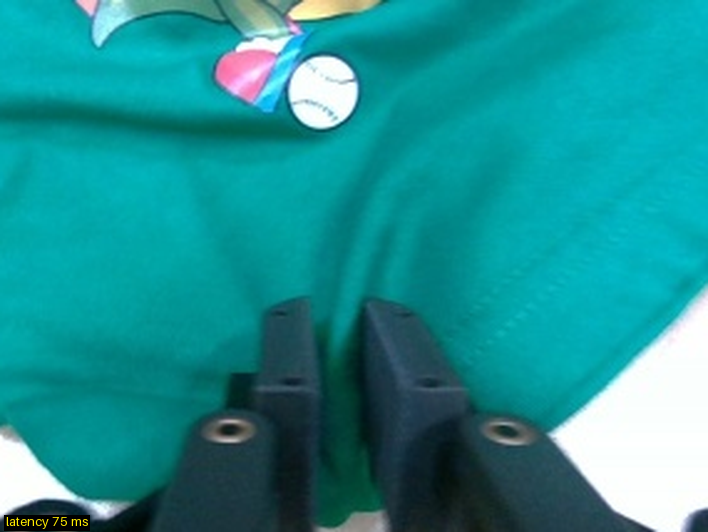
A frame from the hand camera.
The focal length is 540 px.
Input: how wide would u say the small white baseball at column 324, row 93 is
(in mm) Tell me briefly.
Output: Looks like 16 millimeters.
